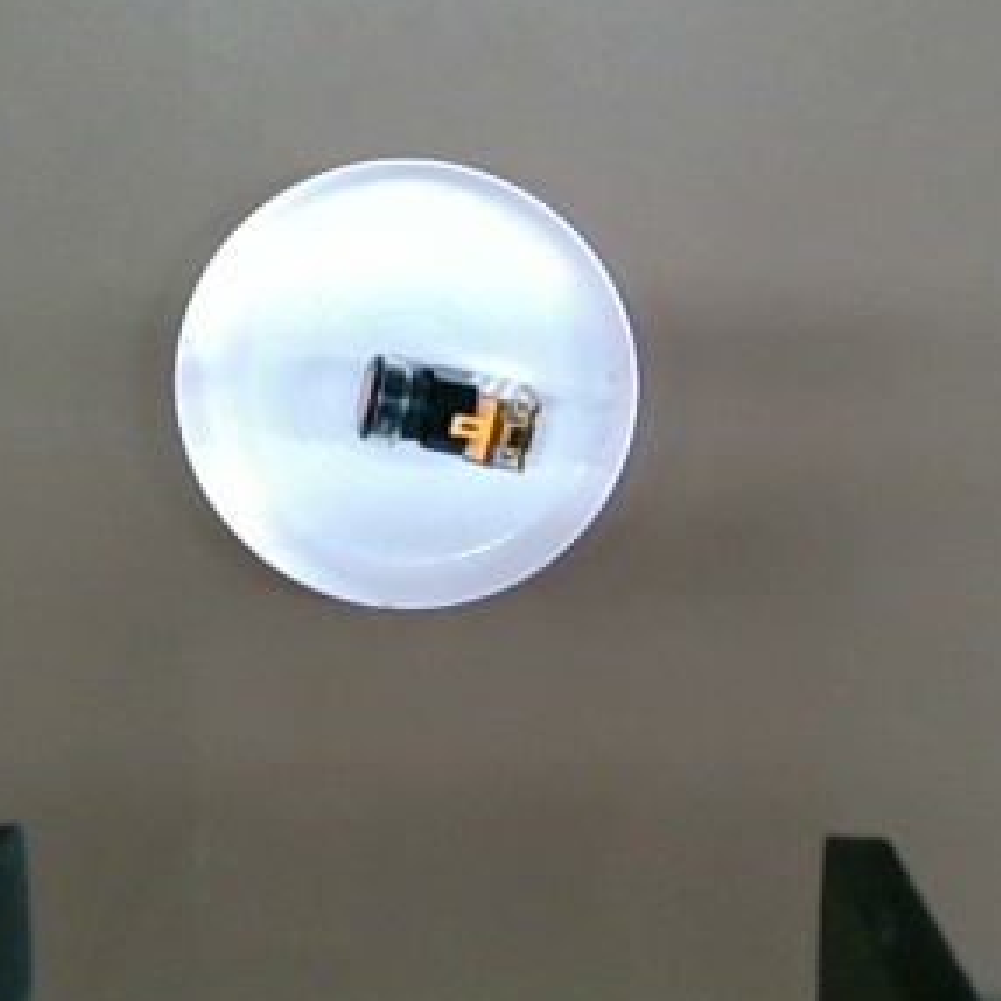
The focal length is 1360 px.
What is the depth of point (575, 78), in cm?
53.9
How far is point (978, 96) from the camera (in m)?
0.545
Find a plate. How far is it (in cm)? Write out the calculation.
Location: (428, 264)
Edge pixels: (176, 383), (638, 383)
Span in the image = 638 - 176 = 462 px
True span ≈ 18.6 cm
Distance = focal length · true span / span in the image = 1360 · 18.6 / 462 = 54.8 cm
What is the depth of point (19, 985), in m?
0.150
